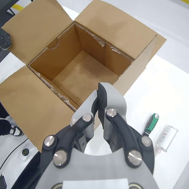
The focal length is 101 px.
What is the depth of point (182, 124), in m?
0.398
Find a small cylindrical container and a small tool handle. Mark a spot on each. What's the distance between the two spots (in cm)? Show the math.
Small cylindrical container: pixel (166, 138), depth ≈ 35.9 cm
Small tool handle: pixel (151, 121), depth ≈ 38.3 cm
Offset across the image ≈ 6.9 cm
Depth offset = 38.3 - 35.9 = 2.4 cm
Total distance = √(offset across the image² + depth offset²) = √(6.9² + 2.4²) = 7.3 cm
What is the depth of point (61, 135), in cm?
7.3
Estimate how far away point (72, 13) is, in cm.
58.4
